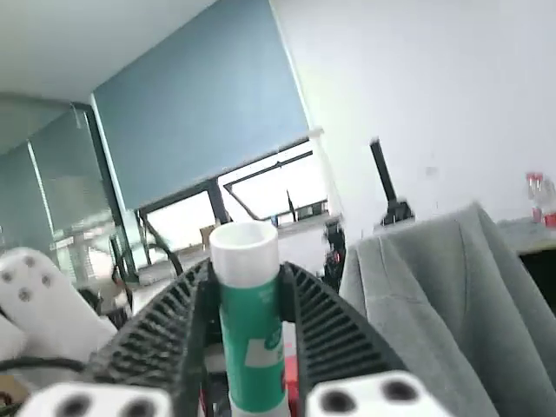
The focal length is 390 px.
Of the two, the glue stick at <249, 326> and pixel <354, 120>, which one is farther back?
pixel <354, 120>
